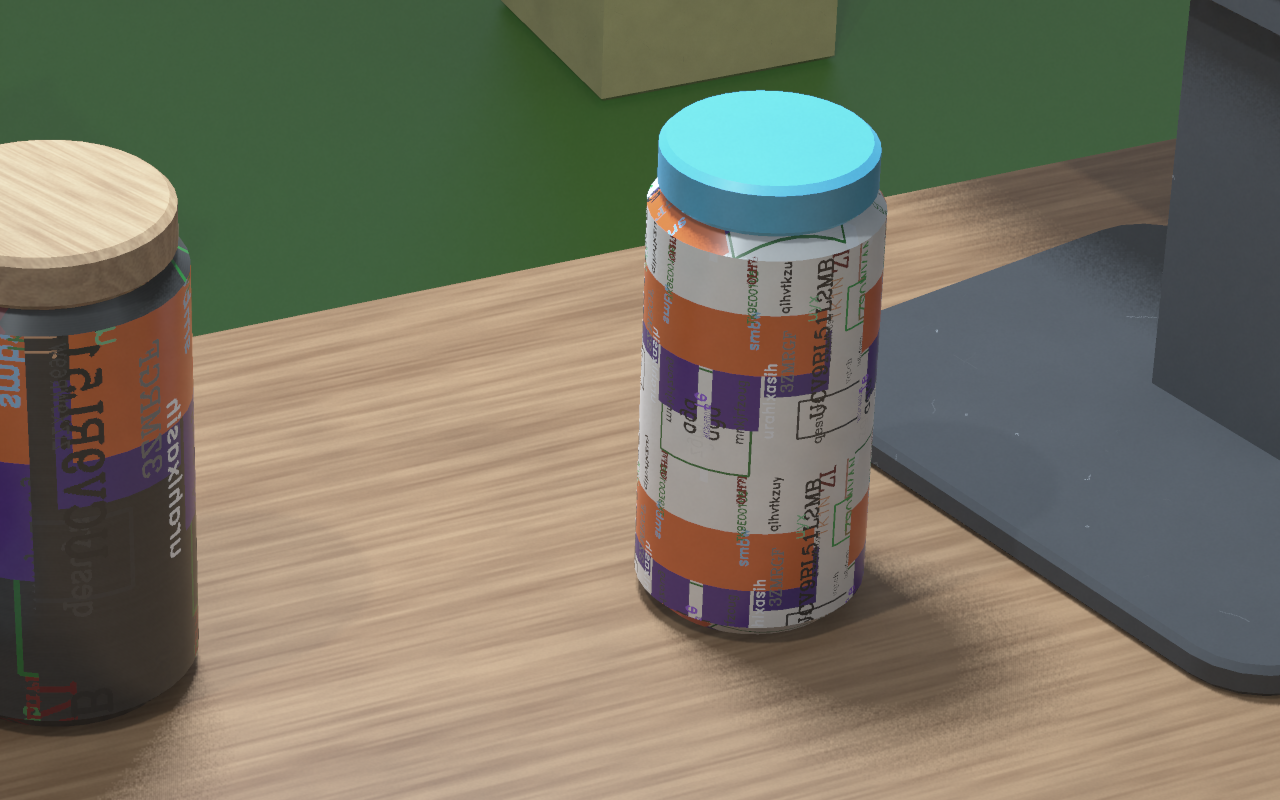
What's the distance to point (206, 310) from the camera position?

Roughly 323 centimetres from the viewpoint.

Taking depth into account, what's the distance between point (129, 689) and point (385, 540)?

Roughly 12 centimetres in a straight line.

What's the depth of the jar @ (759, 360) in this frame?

The jar @ (759, 360) sits about 122 centimetres away.

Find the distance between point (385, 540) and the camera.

The depth is 130 centimetres.

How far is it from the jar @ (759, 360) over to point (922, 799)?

approx 12 centimetres

